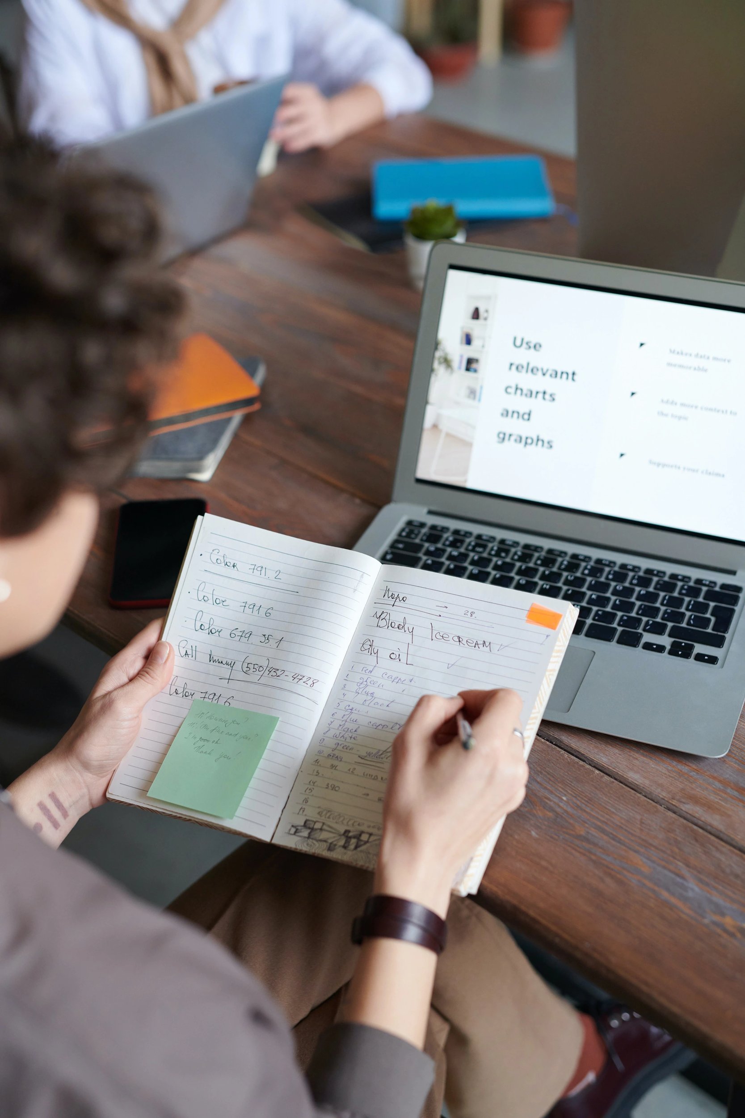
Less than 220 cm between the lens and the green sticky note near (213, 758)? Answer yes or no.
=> Yes.
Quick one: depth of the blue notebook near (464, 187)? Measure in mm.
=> 1490 mm.
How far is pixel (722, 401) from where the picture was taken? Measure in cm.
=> 95.6 cm.
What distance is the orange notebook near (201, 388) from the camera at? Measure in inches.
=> 46.4 in.
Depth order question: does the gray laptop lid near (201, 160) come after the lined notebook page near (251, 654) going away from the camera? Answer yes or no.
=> Yes.
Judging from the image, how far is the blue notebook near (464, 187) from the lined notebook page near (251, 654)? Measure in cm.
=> 79.4 cm.
